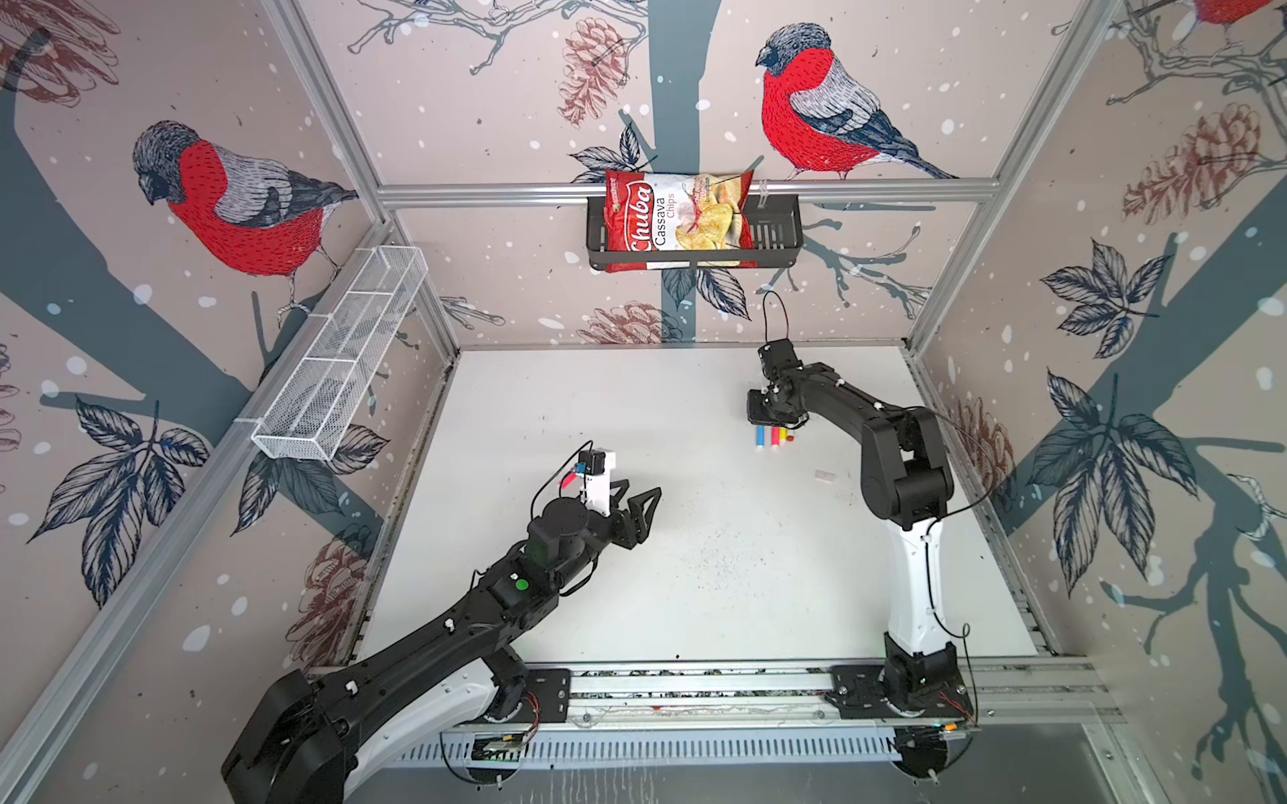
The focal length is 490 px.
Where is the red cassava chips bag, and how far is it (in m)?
(658, 222), 0.896 m
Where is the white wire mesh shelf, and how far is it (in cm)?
(357, 322), 84.8 cm
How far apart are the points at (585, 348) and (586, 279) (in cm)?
20.6
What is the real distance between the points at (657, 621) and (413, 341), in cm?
80.9
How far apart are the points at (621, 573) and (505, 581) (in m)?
0.32
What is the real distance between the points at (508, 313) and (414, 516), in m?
0.51
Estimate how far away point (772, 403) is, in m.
0.91
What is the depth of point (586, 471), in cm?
66.4
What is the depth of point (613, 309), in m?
1.21
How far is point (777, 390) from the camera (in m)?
0.82
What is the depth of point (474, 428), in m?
1.08
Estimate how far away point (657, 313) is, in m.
1.21
